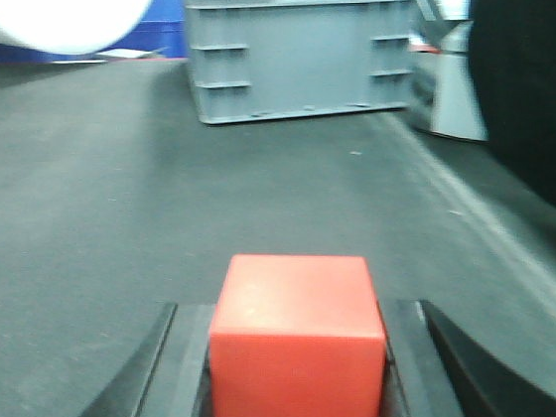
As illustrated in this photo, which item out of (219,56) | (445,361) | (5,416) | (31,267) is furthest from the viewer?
(219,56)

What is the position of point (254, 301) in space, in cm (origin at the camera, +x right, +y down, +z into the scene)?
(-0.5, 1.9, 10.2)

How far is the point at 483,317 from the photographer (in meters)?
0.430

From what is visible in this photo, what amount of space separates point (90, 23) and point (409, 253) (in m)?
1.078

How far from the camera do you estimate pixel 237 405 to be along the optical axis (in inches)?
3.87

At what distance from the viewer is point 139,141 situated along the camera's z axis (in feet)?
2.716

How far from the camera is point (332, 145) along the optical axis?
2.604 ft

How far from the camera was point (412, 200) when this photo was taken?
62.3 centimetres

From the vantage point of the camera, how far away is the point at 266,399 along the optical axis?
0.320ft

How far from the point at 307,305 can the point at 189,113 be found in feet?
2.915

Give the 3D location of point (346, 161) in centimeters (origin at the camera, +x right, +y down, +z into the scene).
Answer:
(10.3, -7.2, 74.0)

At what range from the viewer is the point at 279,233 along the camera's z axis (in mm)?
562

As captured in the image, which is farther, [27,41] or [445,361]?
[27,41]

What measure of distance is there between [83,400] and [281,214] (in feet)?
1.008

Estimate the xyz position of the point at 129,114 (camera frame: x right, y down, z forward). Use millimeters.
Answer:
(-284, -181, 950)

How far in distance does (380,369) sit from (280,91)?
81.7 cm

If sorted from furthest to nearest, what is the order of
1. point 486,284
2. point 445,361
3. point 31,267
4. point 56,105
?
point 56,105 > point 31,267 > point 486,284 > point 445,361

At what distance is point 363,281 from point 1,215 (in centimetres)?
61.5

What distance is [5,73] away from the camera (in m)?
1.248

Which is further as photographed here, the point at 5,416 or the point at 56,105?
the point at 56,105

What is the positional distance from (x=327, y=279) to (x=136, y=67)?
1284mm

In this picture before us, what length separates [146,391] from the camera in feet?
0.274

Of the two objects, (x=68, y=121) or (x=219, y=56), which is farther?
(x=68, y=121)
